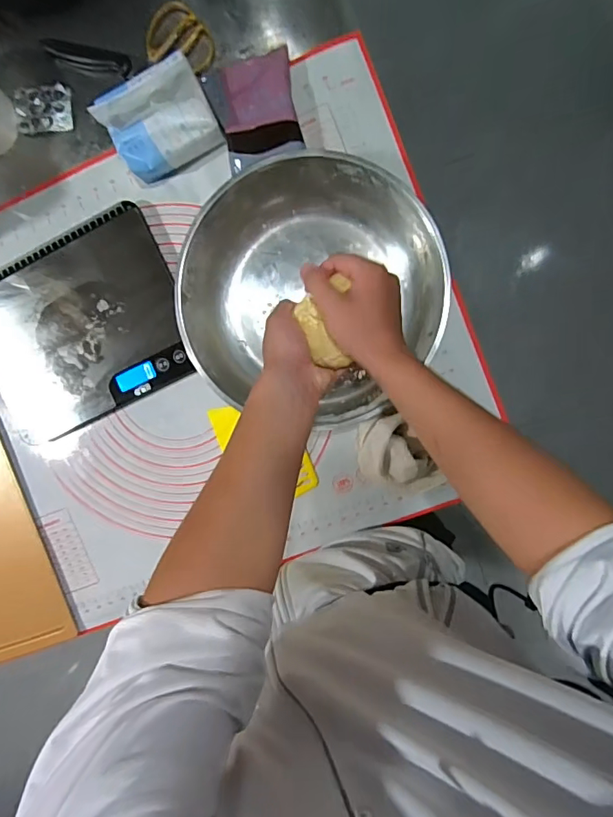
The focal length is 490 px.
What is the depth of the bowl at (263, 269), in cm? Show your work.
Endpoints: (174, 287), (451, 287)
Real size ≈ 33.7 cm
Size in the image = 451 - 174 = 277 px
Distance from the camera = focal length * real size / size in the image = 490 * 33.7 / 277 = 59.6 cm
